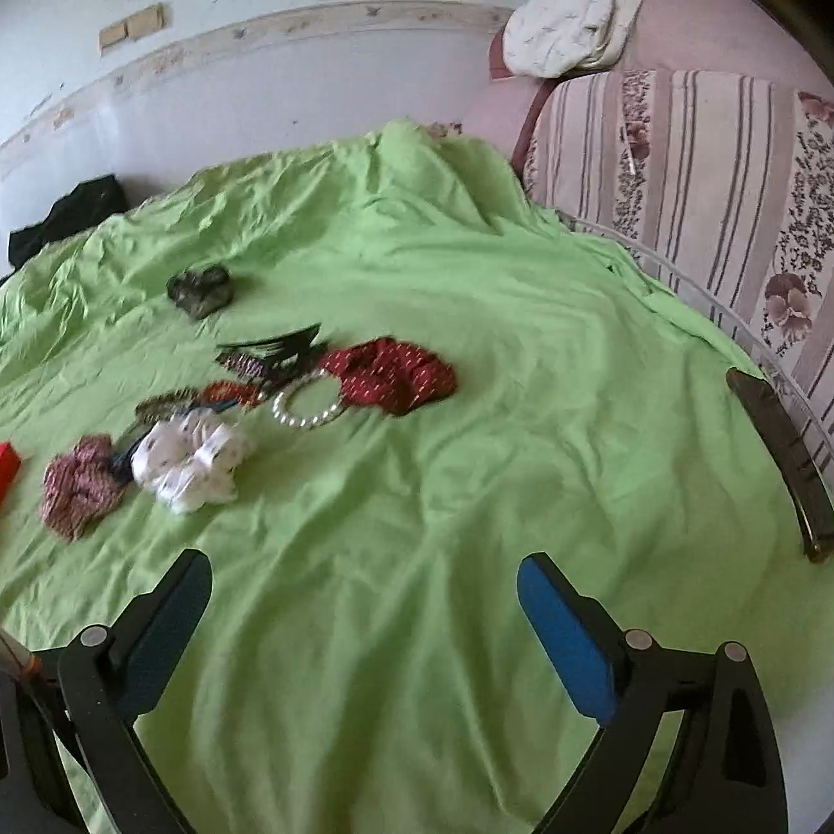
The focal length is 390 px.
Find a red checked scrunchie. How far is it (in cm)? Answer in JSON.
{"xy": [393, 374], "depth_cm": 27.0}
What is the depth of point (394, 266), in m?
0.463
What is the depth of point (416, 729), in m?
0.128
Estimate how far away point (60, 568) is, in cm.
21.7
